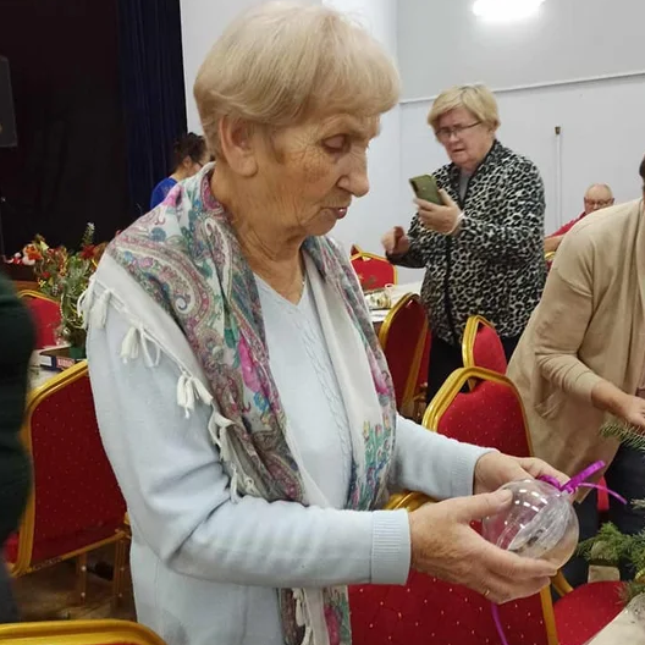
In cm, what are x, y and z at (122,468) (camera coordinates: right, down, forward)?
(-23, 17, 95)

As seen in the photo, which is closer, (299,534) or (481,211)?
(299,534)

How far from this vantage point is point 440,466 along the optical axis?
1265mm

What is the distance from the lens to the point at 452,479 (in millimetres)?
1258

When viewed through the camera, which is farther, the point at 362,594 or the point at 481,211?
the point at 481,211

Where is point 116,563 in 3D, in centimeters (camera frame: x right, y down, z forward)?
(-68, 79, 269)

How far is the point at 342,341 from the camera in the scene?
1.18 metres

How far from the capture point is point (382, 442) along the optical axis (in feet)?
3.85

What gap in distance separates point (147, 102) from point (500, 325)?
436 centimetres

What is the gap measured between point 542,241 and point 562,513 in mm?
1961

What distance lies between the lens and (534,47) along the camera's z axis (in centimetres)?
565

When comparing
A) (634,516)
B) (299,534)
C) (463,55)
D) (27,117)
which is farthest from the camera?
(27,117)

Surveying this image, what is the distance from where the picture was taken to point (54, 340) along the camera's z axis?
321cm

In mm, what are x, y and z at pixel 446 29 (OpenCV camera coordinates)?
(905, -2135, 6015)

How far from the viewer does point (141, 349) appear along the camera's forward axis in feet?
3.07

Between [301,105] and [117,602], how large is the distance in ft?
7.29

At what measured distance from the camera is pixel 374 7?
595 centimetres

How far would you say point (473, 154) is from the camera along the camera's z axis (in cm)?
288

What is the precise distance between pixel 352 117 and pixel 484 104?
1.95 m

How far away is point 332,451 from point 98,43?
6332 millimetres

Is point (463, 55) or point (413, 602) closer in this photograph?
point (413, 602)

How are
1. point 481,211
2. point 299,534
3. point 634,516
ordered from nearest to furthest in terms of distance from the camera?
point 299,534 < point 634,516 < point 481,211

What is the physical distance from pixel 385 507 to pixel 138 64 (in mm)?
5695
